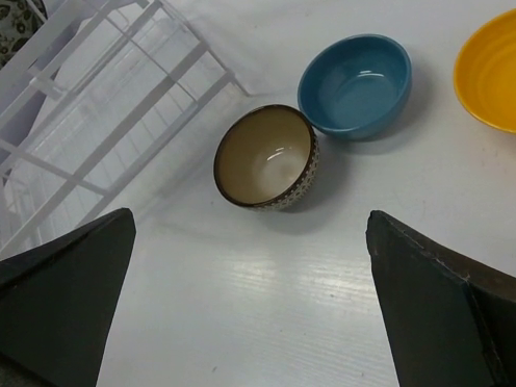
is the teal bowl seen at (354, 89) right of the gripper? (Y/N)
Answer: Y
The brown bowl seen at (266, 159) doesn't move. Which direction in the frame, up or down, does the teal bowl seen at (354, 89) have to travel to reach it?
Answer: Down
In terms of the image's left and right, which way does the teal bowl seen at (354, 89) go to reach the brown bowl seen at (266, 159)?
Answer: Left
